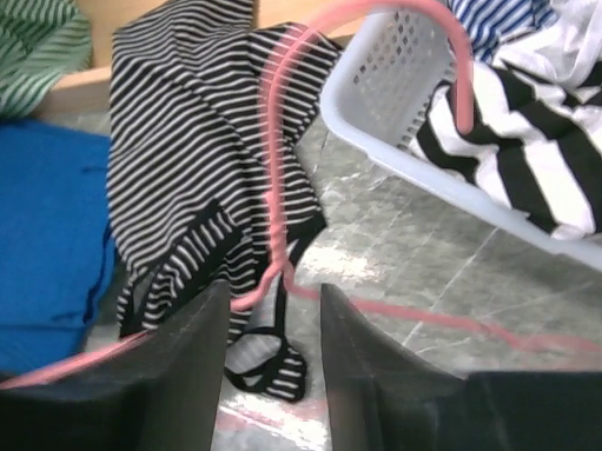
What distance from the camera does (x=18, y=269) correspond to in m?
0.491

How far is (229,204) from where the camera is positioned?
0.449m

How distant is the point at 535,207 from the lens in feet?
0.915

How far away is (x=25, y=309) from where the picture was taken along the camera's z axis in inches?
18.66

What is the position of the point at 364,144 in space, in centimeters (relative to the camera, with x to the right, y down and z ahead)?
(4.7, -6.0, 34.3)

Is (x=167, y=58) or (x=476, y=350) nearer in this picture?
(x=476, y=350)

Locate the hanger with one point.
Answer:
(278,108)

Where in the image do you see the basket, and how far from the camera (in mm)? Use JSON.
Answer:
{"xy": [398, 86], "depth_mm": 423}

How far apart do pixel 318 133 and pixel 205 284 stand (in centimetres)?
19.3

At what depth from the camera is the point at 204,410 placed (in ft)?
0.358

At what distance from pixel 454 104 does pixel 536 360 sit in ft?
0.700

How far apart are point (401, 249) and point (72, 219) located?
345mm

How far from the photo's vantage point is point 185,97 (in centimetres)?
44.5

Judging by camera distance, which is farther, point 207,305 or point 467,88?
point 467,88

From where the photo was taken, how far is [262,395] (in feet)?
1.372

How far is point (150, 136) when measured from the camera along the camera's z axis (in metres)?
0.461

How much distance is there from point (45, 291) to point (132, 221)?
0.396 ft

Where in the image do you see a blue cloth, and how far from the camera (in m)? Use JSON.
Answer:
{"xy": [10, 227], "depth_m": 0.509}

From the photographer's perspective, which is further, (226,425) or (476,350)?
(226,425)

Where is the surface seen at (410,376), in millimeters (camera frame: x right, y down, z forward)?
(18, 25, 75)
